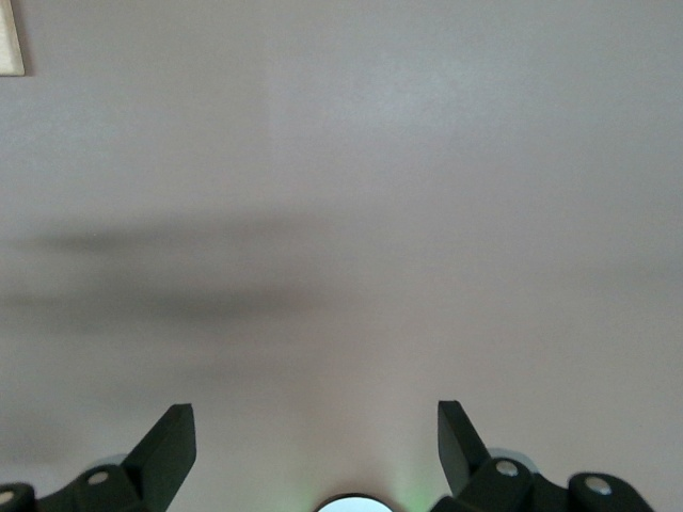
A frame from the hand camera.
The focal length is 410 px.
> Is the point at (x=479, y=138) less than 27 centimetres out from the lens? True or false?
False.
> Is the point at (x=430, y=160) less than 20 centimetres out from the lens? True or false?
False.
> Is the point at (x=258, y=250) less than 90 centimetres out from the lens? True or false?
True.
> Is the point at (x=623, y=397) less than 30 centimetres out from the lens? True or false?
False.
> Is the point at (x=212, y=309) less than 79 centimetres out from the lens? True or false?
True.
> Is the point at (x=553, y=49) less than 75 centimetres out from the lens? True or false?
True.
